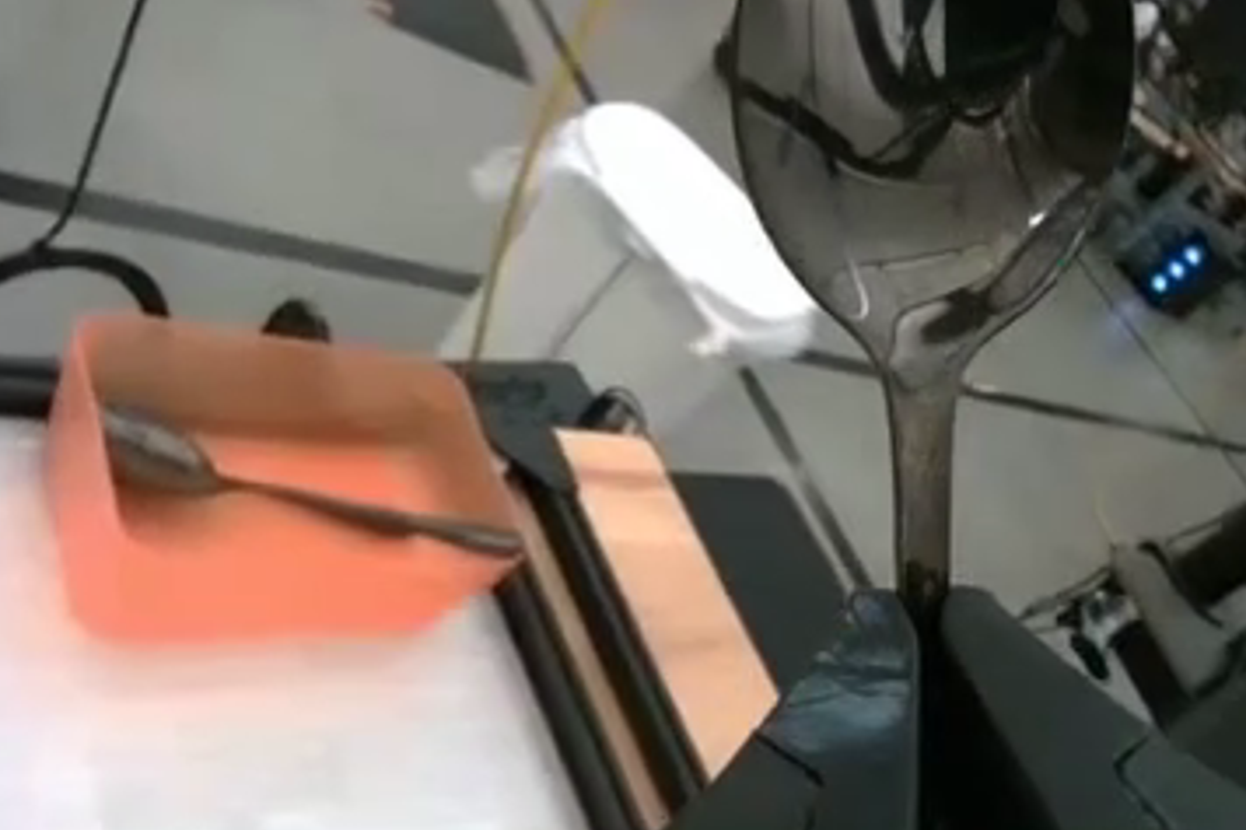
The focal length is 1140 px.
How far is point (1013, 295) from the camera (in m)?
0.10
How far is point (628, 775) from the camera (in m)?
0.57
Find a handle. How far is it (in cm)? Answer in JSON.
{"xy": [484, 541], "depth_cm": 54.0}
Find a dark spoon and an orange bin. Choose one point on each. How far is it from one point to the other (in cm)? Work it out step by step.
Dark spoon: at (159, 460), depth ~ 49.1 cm
Orange bin: at (344, 422), depth ~ 57.8 cm
Difference across the image ~ 5.1 cm
Depth difference = 57.8 - 49.1 = 8.7 cm
Total distance = sqrt(difference across the image**2 + depth difference**2) = sqrt(5.1**2 + 8.7**2) = 10.1 cm
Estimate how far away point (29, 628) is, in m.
0.43
